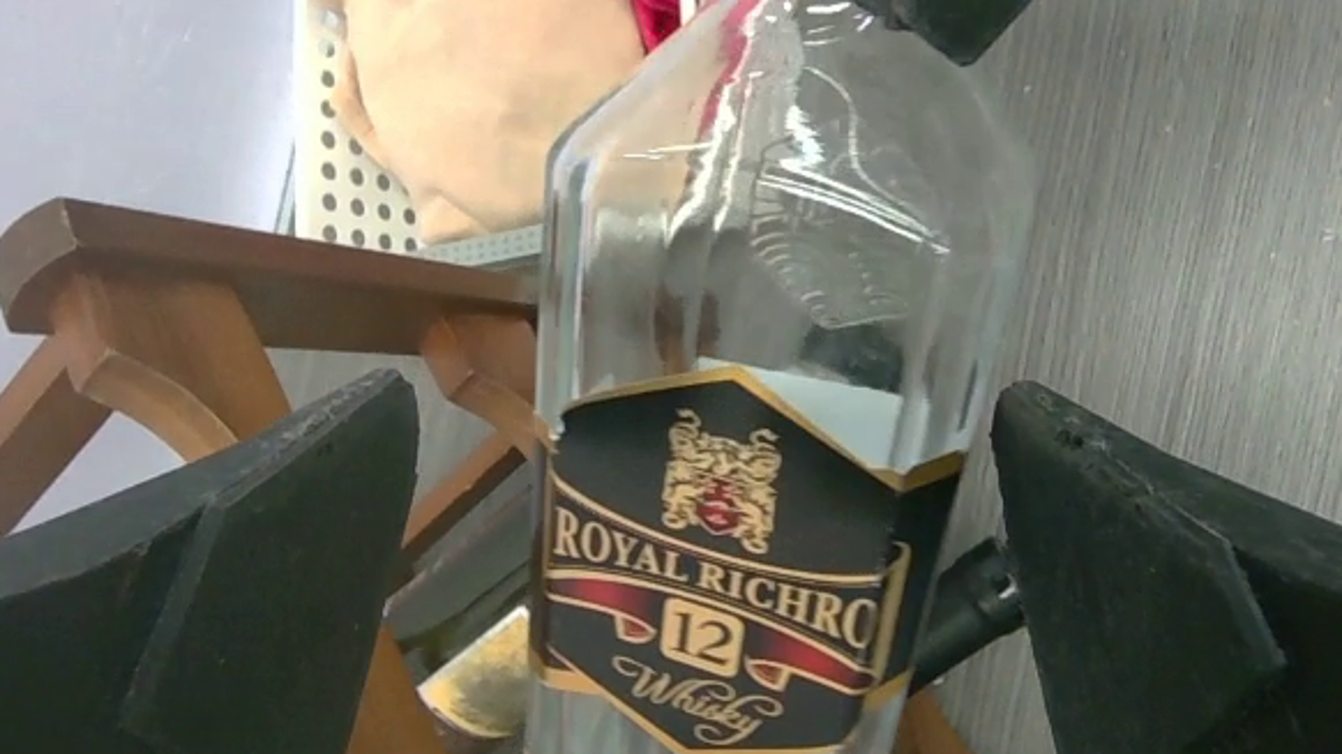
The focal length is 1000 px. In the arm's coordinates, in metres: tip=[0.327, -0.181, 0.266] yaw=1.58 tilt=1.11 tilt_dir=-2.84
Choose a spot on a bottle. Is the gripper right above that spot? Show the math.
Bottle: at (789, 208)
Going straight down, the gripper lands at: (702, 397)
Offset right in the image: about 0.023 m
Offset up in the image: about 0.023 m
Image right, in the arm's axes = (cos(yaw), sin(yaw)) = (cos(1.58), sin(1.58)) = (-0.009, 1.000)
Image up, in the arm's axes = (-sin(yaw), cos(yaw)) = (-1.000, -0.009)
Move = offset right * image right + offset up * image up = 0.023 * (-0.009, 1.000) + 0.023 * (-1.000, -0.009) = (-0.023, 0.023) m
Target = tip + move = (0.327, -0.181) + (-0.023, 0.023) = (0.304, -0.158) m
Length of the move = sqrt((-0.023)^2 + 0.023^2) = 0.033 m
Lined up (within 0.02 m)? 0.033 >= 0.02, so no
